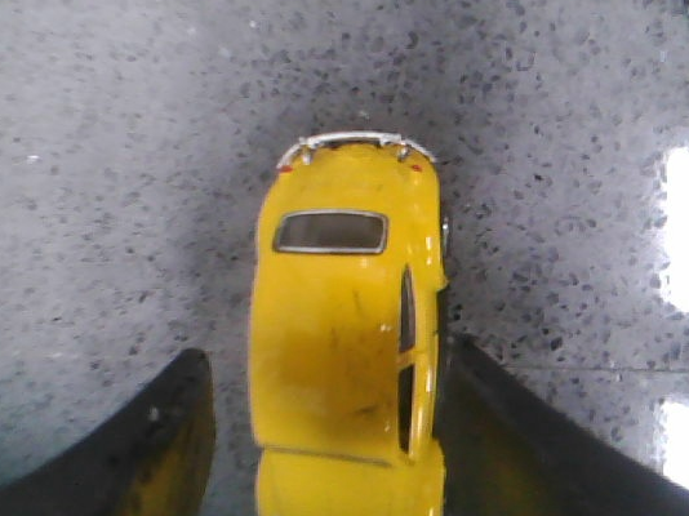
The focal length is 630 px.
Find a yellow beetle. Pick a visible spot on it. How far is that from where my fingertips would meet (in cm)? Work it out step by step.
Where the fingertips would meet: at (319, 423), depth ≈ 11.6 cm
Yellow beetle: at (347, 370), depth ≈ 12.1 cm
Ahead = object depth - fingertip depth = 12.1 - 11.6 = 0.5 cm
Right of the fingertips ≈ 0.5 cm
Down from the fingertips ≈ -0.9 cm
Total distance = √(ahead² + right² + down²) = √(0.5² + 0.5² + (-0.9)²) = 1.1 cm
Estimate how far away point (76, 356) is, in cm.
19.7
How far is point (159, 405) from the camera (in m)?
0.086
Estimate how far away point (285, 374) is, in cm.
12.4
